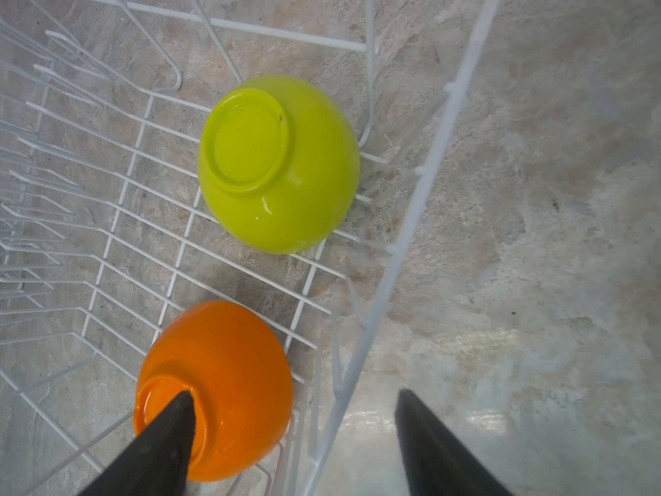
Distance between the surface at (223,139) and the lime-green bowl seen at (280,163) please
No need to be exact.

About 4 centimetres

How far away does the surface at (393,469) sit from the point where this was shot? No need to be exact.

About 21 centimetres

Depth reading at the surface at (223,139)? No need to be exact.

About 15 centimetres

Order the orange bowl seen at (229,377) and the lime-green bowl seen at (280,163) by distance to the camera: which is closest?

The lime-green bowl

how far away is the surface at (117,422) from the camera in this shot
No need to be exact.

About 26 centimetres

depth from camera for the surface at (568,316)
No need to be exact.

About 19 centimetres

Looking at this photo, what's the depth of the surface at (24,56)? No need to be exact.

About 30 centimetres

Has the surface at (122,203) got more than 16 centimetres of space between it and the camera? (yes/no)

Yes

